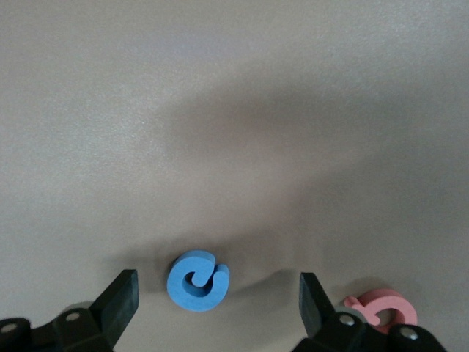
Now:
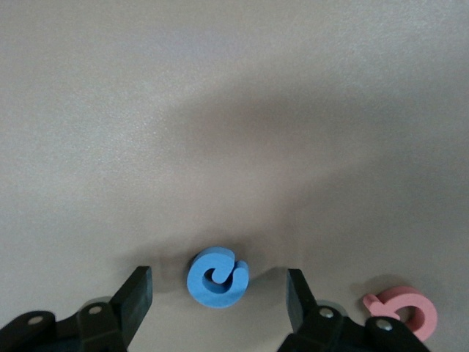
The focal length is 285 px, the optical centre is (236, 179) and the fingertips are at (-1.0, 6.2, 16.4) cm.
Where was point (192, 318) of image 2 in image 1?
[173, 321]
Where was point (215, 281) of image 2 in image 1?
[195, 284]
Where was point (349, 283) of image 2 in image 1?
[331, 285]
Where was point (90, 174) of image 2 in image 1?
[68, 177]
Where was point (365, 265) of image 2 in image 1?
[346, 268]
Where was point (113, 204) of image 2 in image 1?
[92, 207]
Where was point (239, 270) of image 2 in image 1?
[220, 274]
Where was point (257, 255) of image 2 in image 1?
[238, 258]
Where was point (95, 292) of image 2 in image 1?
[76, 297]
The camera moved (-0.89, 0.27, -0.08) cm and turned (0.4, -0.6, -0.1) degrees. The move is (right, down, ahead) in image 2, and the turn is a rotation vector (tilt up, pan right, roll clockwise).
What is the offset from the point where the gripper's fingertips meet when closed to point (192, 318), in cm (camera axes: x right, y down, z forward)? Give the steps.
Same point in image 1: (173, 321)
Lens distortion: small
Corrected for the turn = (173, 321) rotated by (-0.4, 0.6, 0.1) degrees = (176, 323)
Parallax in x = 176 - 192 = -16 px
Pixels from centre = 176 - 236 = -60 px
Depth = (focal length · move right - pixels from centre · move ahead) / parallax = (285 · (-0.89) - (-60) · (-0.08)) / (-16) = (-253.65 - 4.8) / (-16) = -258.45 / (-16) = 16.2 cm
Right of the camera = (x - centre x) · depth / focal length = (192 - 236) · 16.2 / 285 = -2.5 cm
Down from the camera = (y - centre y) · depth / focal length = (318 - 179) · 16.2 / 285 = 7.9 cm
From the fingertips = (right, down, depth) - fingertips = (-2.5, 7.9, 16.2) - (-1.0, 6.2, 16.4) = (-1.5, 1.7, -0.2) cm
Is that point where the fingertips would close? maybe
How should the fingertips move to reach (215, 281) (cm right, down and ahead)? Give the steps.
Same point in image 1: (195, 284)
Lens distortion: small
Corrected for the turn = (195, 284) rotated by (-0.4, 0.6, 0.1) degrees = (198, 286)
Parallax in x = 198 - 215 = -17 px
Pixels from centre = 198 - 236 = -38 px
Depth = (focal length · move right - pixels from centre · move ahead) / parallax = (285 · (-0.89) - (-38) · (-0.08)) / (-17) = (-253.65 - 3.04) / (-17) = -256.69 / (-17) = 15.1 cm
Right of the camera = (x - centre x) · depth / focal length = (215 - 236) · 15.1 / 285 = -1.1 cm
Down from the camera = (y - centre y) · depth / focal length = (281 - 179) · 15.1 / 285 = 5.4 cm
From the fingertips = (right, down, depth) - fingertips = (-1.1, 5.4, 15.1) - (-1.0, 6.2, 16.4) = (-0.1, -0.8, -1.3) cm
Is that point where the fingertips would close? yes
